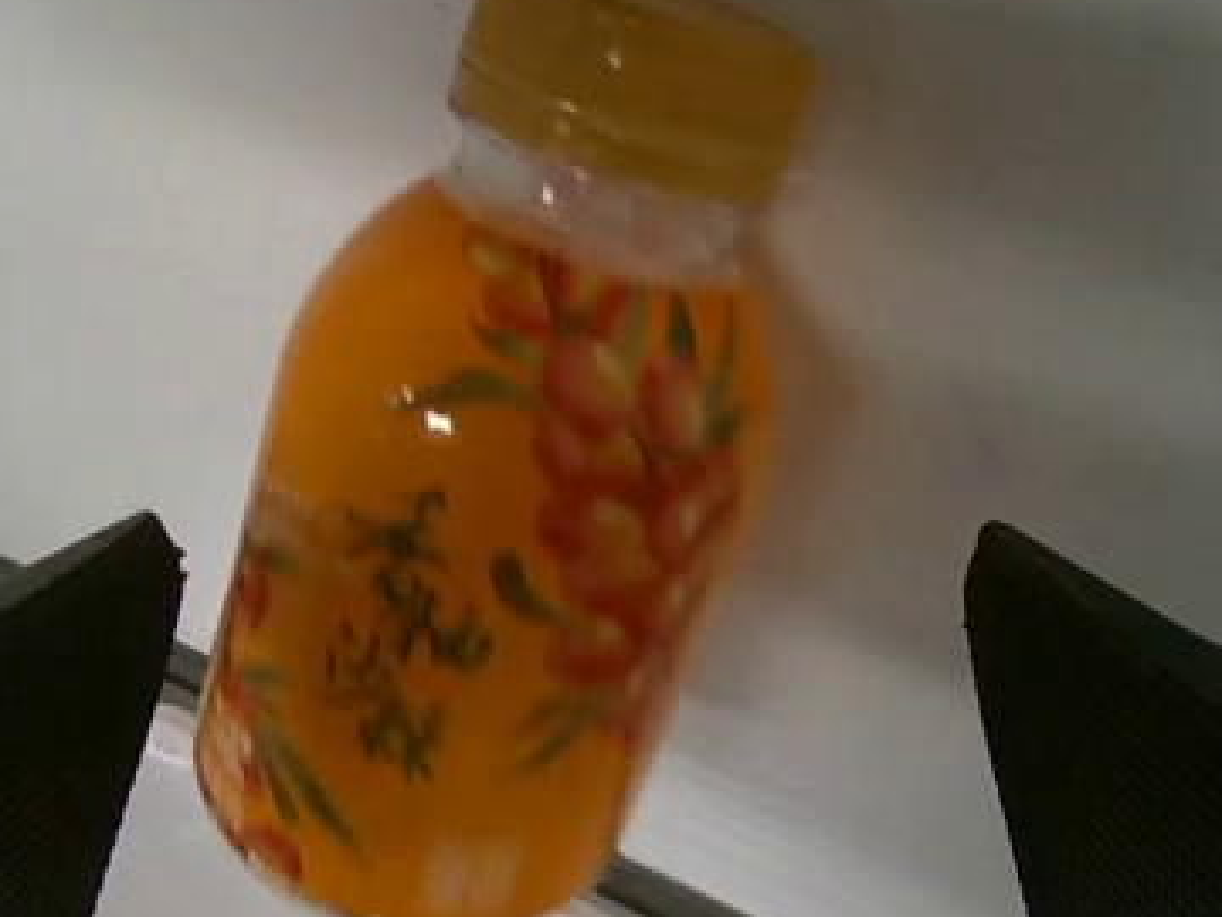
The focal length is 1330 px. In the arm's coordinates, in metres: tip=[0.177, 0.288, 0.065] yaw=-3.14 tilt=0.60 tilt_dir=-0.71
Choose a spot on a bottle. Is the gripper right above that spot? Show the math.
Bottle: pixel (514, 443)
Where the gripper would land: (569, 552)
Error right in the picture ≈ -0.006 m
Error up in the picture ≈ 0.014 m
Picture right, in the arm's axes = (cos(yaw), sin(yaw)) = (cos(-3.14), sin(-3.14)) = (-1.000, -0.002)
Picture up, in the arm's axes = (-sin(yaw), cos(yaw)) = (0.002, -1.000)
Move = error right · picture right + error up · picture up = -0.006 · (-1.000, -0.002) + 0.014 · (0.002, -1.000) = (0.006, -0.014) m
Target = tip + move = (0.177, 0.288) + (0.006, -0.014) = (0.183, 0.274) m
Distance to move = √(0.006² + (-0.014)²) = 0.015 m
Lined up (within 0.02 m)? 0.015 < 0.02, so yes
